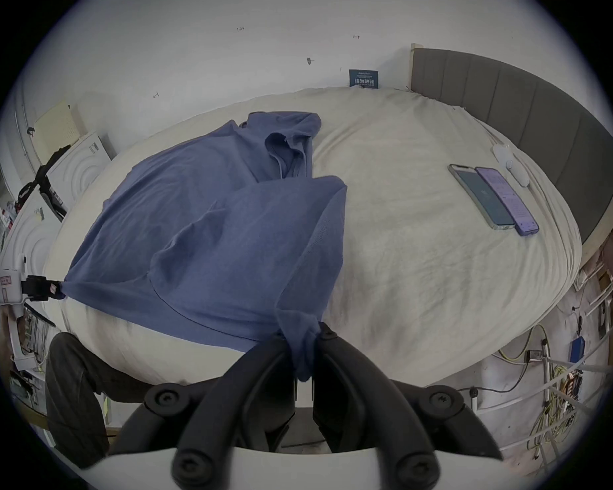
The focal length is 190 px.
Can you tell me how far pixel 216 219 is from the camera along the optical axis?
201mm

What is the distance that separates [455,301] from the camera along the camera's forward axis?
0.14m

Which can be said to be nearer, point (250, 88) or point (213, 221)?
point (213, 221)

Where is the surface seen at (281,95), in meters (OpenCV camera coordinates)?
(-0.117, -0.695, 0.690)

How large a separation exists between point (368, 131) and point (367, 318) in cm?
35.9

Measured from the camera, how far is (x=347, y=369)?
6.2cm

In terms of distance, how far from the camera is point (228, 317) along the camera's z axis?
150mm

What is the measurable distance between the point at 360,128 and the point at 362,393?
433 millimetres

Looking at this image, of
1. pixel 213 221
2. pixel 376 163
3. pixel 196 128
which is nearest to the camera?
pixel 213 221

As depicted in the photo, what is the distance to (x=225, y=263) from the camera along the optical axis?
17.2cm

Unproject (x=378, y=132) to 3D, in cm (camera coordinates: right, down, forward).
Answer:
(15.2, -23.8, 33.1)

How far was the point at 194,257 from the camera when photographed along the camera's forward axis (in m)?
0.19

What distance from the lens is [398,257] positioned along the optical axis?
0.18 meters

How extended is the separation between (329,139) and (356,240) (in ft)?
0.78

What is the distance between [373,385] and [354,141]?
1.192 ft

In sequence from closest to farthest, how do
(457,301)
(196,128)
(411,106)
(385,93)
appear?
(457,301) < (411,106) < (196,128) < (385,93)

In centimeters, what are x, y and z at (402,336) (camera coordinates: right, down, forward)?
(8.2, 7.8, 13.6)

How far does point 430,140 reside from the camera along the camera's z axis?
1.031 ft

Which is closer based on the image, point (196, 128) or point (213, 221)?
point (213, 221)

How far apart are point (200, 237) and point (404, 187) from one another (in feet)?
0.91

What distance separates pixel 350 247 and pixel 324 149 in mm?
206

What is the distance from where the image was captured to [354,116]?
0.39 m

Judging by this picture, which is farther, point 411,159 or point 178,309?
point 411,159
